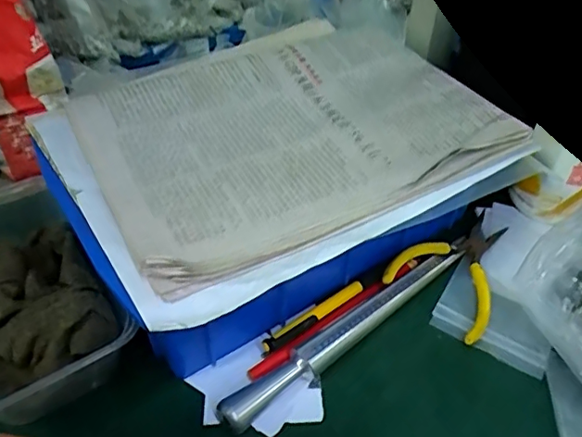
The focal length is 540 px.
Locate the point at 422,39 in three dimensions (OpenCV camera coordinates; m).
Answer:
(0.107, -0.146, 0.442)

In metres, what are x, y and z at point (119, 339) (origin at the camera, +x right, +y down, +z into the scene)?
(-0.098, 0.069, 0.308)

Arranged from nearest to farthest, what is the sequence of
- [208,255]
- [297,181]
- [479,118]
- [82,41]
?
[208,255] → [297,181] → [479,118] → [82,41]

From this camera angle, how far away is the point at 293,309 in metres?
0.382

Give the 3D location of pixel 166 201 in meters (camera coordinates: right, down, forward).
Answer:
(-0.075, -0.010, 0.327)

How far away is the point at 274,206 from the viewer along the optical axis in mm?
327

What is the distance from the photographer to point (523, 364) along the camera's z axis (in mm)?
368

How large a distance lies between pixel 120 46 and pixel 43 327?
1.454 meters

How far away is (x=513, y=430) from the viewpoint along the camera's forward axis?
1.107 feet

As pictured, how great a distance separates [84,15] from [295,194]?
142.4 cm

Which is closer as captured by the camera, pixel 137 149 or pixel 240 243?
pixel 240 243

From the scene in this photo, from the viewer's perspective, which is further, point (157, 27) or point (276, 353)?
point (157, 27)

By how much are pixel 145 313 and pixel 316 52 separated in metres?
0.255

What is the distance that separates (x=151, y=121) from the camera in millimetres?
376

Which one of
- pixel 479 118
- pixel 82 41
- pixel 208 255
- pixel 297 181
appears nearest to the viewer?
pixel 208 255

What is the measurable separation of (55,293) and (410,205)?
22.7cm

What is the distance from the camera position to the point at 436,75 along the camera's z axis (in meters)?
0.423

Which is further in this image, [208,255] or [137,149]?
[137,149]

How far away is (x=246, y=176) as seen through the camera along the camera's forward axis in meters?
0.344

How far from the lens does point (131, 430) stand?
345mm

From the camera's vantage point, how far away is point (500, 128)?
0.371 meters

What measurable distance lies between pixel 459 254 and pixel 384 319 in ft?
0.287

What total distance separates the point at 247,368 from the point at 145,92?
8.25 inches
